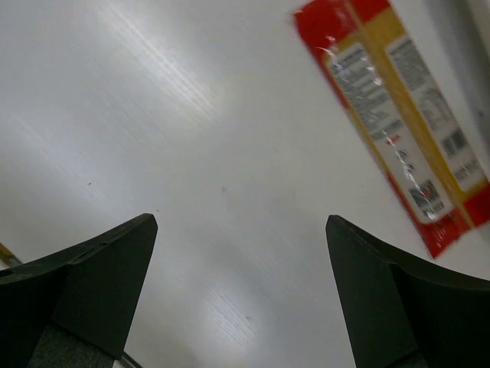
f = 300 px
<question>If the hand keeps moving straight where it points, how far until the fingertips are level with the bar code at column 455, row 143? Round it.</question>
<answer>Roughly 14 centimetres</answer>
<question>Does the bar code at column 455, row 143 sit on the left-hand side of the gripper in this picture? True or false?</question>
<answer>False</answer>
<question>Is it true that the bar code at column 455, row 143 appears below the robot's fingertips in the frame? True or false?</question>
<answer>False</answer>
